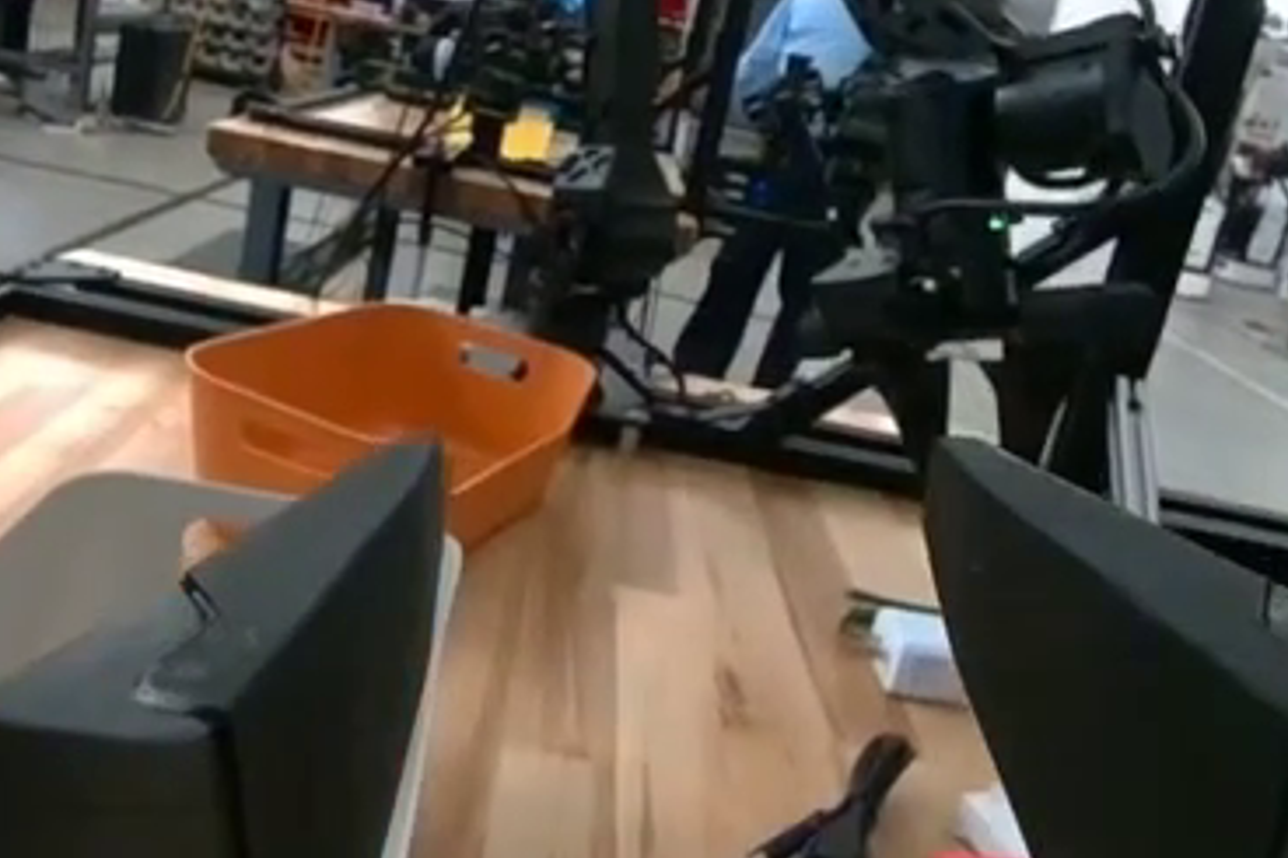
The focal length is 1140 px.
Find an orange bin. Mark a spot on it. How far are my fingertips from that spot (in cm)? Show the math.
Where the fingertips would meet: pixel (711, 499), depth: about 11.0 cm
Orange bin: pixel (306, 425), depth: about 49.0 cm
Ahead = object depth - fingertip depth = 49.0 - 11.0 = 38.0 cm
Right of the fingertips: about -14.0 cm
Down from the fingertips: about 3.5 cm
Straight-line distance = sqrt(ahead^2 + right^2 + down^2) = sqrt(38.0^2 + (-14.0)^2 + 3.5^2) = 40.6 cm
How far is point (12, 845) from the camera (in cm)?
4.2
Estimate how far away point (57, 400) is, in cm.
64.7
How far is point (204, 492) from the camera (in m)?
0.400
